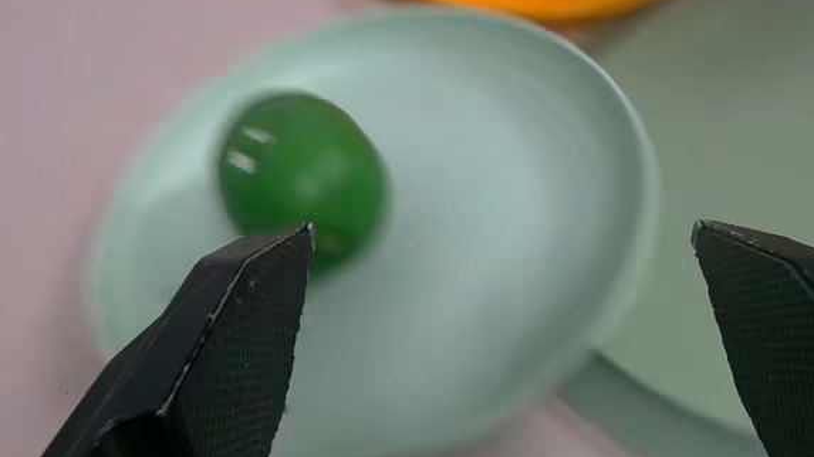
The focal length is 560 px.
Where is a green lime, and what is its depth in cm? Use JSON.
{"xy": [299, 162], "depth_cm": 17.4}
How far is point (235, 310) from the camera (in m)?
0.071
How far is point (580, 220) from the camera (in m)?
0.202
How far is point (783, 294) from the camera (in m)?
0.076
